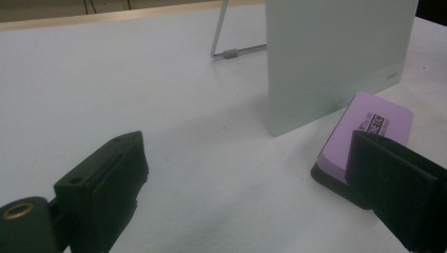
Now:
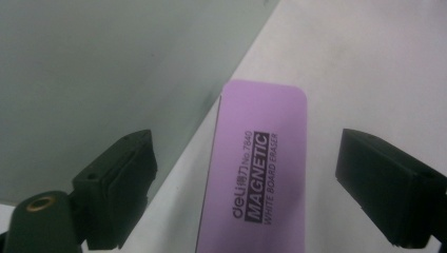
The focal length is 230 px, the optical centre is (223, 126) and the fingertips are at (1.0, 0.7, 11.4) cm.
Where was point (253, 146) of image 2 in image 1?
[372, 119]
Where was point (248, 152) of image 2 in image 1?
[368, 120]
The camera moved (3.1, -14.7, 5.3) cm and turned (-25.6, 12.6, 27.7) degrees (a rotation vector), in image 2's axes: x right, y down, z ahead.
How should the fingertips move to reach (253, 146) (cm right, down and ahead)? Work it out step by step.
Same point in image 1: (372, 119)
Lens distortion: small
With the camera's turn undone = (372, 119) rotated by (25.6, -12.6, -27.7) degrees = (283, -48)
Shift in y = -48 - 146 = -194 px
Pixels from centre = -48 - 126 = -174 px
Depth = (focal length * move down - pixels from centre * move ahead) / shift = (230 * (-14.7) - (-174) * 5.3) / (-194) = (-3381 - (-922.2)) / (-194) = -2458.8 / (-194) = 12.7 cm
Right of the camera = (x - centre x) * depth / focal length = (253 - 223) * 12.7 / 230 = 1.7 cm
Down from the camera = (y - centre y) * depth / focal length = (146 - 126) * 12.7 / 230 = 1.1 cm
Offset = (right, down, depth) - fingertips = (1.7, 1.1, 12.7) - (1.0, 0.7, 11.4) = (0.7, 0.4, 1.3) cm
Between the fingers? maybe
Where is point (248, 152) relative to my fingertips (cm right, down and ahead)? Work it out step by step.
Same point in image 1: (368, 120)
Lens distortion: small
With the camera's turn undone = (368, 120) rotated by (25.6, -12.6, -27.7) degrees = (279, -45)
Shift in y = -45 - 152 = -197 px
Pixels from centre = -45 - 126 = -171 px
Depth = (focal length * move down - pixels from centre * move ahead) / shift = (230 * (-14.7) - (-171) * 5.3) / (-197) = (-3381 - (-906.3)) / (-197) = -2474.7 / (-197) = 12.6 cm
Right of the camera = (x - centre x) * depth / focal length = (248 - 223) * 12.6 / 230 = 1.4 cm
Down from the camera = (y - centre y) * depth / focal length = (152 - 126) * 12.6 / 230 = 1.4 cm
Offset = (right, down, depth) - fingertips = (1.4, 1.4, 12.6) - (1.0, 0.7, 11.4) = (0.4, 0.7, 1.2) cm
Between the fingers? maybe
